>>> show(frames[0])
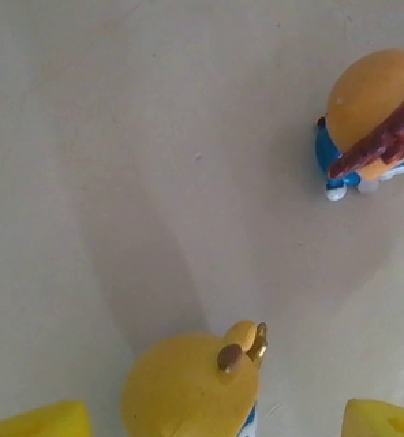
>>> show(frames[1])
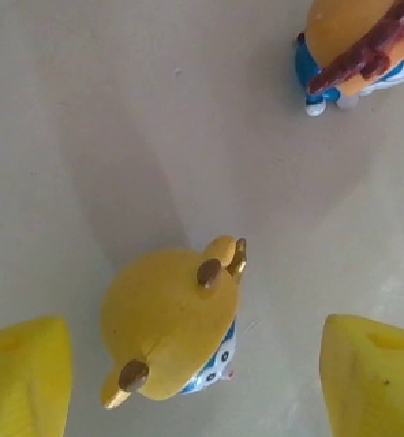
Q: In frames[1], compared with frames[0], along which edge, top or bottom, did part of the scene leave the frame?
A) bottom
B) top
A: B)
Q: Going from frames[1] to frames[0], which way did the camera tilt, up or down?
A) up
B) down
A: A)
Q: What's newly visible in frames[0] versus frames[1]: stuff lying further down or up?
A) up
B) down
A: A)
